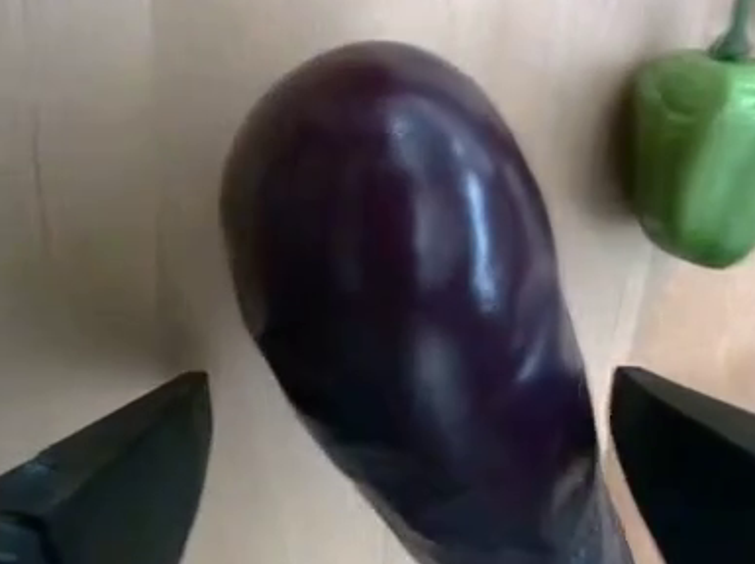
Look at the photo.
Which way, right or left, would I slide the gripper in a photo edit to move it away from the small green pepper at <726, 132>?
left
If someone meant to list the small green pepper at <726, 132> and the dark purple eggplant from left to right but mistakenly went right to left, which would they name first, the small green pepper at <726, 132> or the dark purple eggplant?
the small green pepper
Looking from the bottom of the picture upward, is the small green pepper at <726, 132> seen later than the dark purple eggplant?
yes
